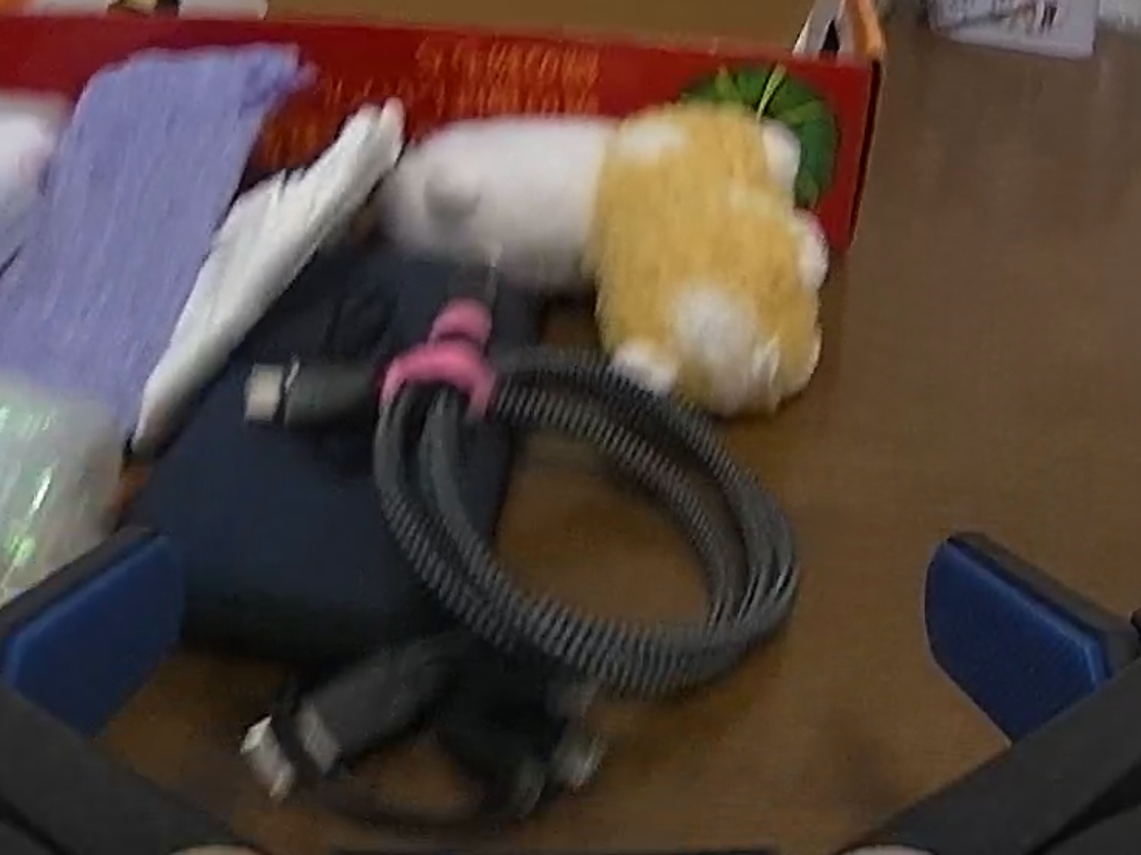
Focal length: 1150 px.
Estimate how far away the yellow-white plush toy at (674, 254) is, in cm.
30.0
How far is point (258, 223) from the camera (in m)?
0.266
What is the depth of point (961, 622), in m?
0.124
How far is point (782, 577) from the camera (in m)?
0.226
